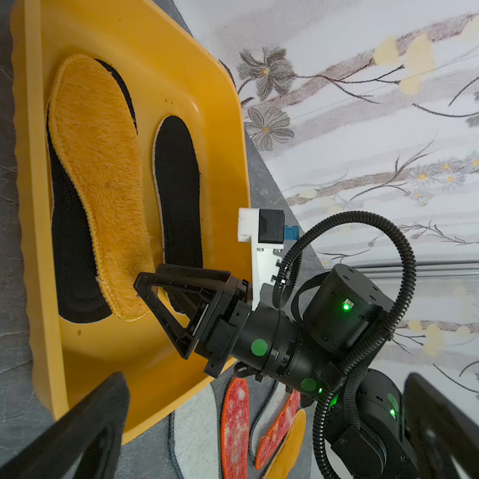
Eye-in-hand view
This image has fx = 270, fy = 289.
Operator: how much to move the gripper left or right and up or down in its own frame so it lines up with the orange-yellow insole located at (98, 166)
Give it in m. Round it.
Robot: Move 0.15 meters to the left and 0.03 meters up.
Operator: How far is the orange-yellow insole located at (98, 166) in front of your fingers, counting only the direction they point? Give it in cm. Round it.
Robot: About 18 centimeters along the axis.
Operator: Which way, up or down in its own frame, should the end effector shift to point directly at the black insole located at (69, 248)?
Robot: To aim directly at the black insole located at (69, 248), the end effector must shift, in its own frame, down.
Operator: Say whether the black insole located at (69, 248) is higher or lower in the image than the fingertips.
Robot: The black insole located at (69, 248) is higher in the image.
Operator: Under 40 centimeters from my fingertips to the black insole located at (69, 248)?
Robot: Yes.
